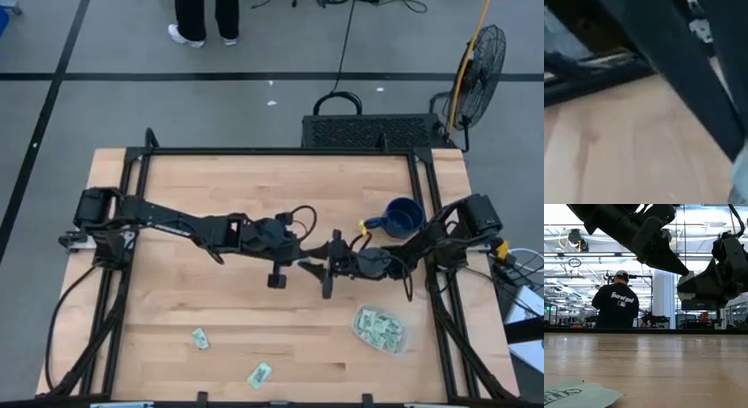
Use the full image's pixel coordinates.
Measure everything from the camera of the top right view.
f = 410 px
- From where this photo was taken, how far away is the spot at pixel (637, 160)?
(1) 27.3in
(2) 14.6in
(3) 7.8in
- 2
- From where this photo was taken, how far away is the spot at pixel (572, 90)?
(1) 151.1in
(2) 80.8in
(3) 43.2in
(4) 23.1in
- 4
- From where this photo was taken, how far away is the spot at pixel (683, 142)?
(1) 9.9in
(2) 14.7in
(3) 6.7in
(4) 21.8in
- 2
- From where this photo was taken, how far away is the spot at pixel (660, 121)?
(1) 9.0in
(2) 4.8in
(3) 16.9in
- 3
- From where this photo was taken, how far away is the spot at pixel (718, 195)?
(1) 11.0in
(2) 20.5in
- 1
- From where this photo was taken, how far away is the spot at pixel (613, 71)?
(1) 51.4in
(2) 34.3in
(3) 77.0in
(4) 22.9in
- 4
